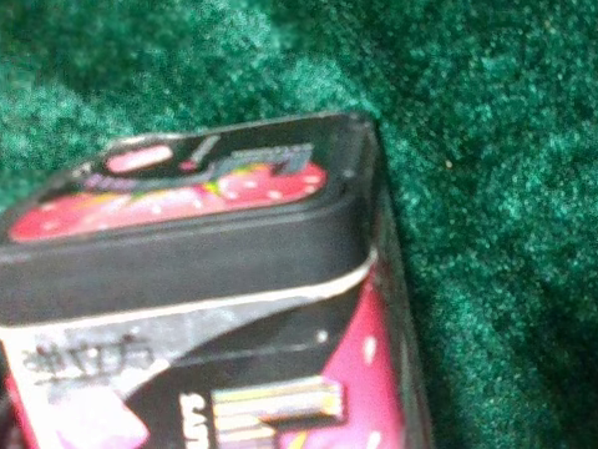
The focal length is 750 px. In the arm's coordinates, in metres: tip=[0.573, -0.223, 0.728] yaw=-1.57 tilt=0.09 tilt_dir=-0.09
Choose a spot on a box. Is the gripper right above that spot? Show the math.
Box: pixel (199, 292)
Where the gripper would land: (416, 347)
Offset right in the picture ≈ -0.024 m
Offset up in the picture ≈ 0.030 m
Picture right, in the arm's axes = (cos(yaw), sin(yaw)) = (cos(-1.57), sin(-1.57)) = (0.001, -1.000)
Picture up, in the arm's axes = (-sin(yaw), cos(yaw)) = (1.000, 0.001)
Move = offset right × picture right + offset up × picture up = -0.024 × (0.001, -1.000) + 0.030 × (1.000, 0.001) = (0.030, 0.024) m
New position = tip + move = (0.573, -0.223) + (0.030, 0.024) = (0.603, -0.199) m
Distance to move = √(0.030² + 0.024²) = 0.038 m
Lined up (within 0.02 m)? 0.038 ≥ 0.02, so no
